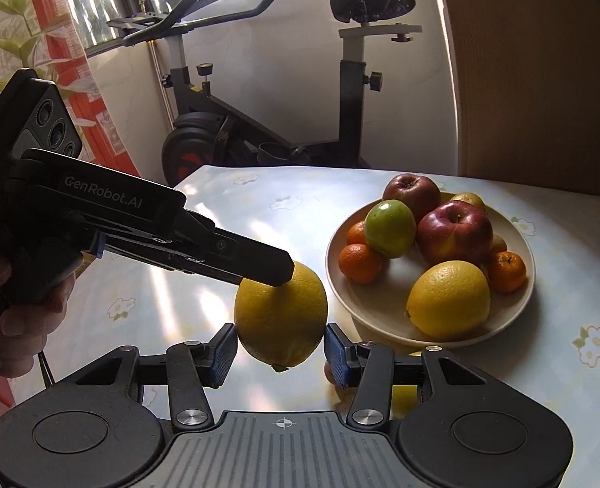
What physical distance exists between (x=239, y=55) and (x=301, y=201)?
948 millimetres

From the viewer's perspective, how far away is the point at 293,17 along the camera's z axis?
835 millimetres

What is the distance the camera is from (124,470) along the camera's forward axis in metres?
0.03

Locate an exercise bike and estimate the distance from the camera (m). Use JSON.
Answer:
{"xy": [352, 106], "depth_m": 0.723}

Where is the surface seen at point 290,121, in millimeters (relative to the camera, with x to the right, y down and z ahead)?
(-33, -493, 1133)

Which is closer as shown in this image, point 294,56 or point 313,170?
point 313,170

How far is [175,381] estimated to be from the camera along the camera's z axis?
68mm

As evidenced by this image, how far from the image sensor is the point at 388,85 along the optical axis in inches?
35.31

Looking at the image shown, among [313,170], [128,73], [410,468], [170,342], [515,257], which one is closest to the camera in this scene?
[410,468]

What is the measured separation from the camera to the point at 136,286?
35.1 cm

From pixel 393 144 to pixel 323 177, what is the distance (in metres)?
0.70

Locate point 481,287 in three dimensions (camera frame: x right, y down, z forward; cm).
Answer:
(12.0, 2.7, 17.0)

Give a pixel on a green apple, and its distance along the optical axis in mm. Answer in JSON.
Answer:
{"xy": [391, 228], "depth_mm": 228}

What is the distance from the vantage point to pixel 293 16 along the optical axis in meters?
0.83

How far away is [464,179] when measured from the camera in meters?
0.38

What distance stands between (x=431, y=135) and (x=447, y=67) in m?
0.26

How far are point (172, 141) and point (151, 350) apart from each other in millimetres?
971

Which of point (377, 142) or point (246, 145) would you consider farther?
point (377, 142)

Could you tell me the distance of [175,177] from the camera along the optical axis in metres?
1.15
